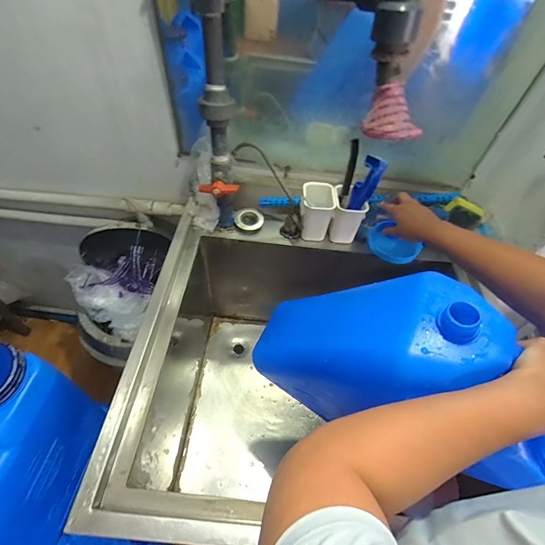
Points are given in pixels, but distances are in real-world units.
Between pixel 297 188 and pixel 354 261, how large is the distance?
23.8 cm

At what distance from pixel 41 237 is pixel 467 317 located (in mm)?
1390

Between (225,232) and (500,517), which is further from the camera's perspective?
(225,232)

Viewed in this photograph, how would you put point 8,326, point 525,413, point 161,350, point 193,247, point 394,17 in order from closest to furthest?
point 525,413 → point 394,17 → point 161,350 → point 193,247 → point 8,326

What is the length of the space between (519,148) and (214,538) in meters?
0.936

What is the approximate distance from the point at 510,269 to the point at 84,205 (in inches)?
43.42

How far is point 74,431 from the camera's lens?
752mm

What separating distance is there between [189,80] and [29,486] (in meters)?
1.342

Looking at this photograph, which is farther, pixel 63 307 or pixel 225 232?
pixel 63 307

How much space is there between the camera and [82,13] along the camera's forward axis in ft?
2.049

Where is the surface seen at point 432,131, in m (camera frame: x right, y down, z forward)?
(0.378, -0.333, 0.769)

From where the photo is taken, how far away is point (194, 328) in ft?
3.501

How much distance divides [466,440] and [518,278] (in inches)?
10.24

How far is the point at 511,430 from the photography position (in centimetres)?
27.9

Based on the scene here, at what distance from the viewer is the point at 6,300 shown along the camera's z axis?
4.626 feet

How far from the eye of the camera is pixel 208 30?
0.555 meters

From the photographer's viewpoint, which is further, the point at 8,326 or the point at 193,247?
the point at 8,326

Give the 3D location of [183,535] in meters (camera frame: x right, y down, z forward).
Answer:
(-0.114, 0.336, 0.417)

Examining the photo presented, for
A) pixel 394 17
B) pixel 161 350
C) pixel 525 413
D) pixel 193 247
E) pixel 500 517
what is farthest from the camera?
pixel 193 247

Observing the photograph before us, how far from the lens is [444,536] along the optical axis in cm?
25.0

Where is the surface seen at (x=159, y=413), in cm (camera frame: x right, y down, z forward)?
(-32.3, 40.3, 93.3)

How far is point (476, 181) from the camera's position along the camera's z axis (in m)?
0.820

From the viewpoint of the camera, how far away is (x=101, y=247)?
3.262 feet
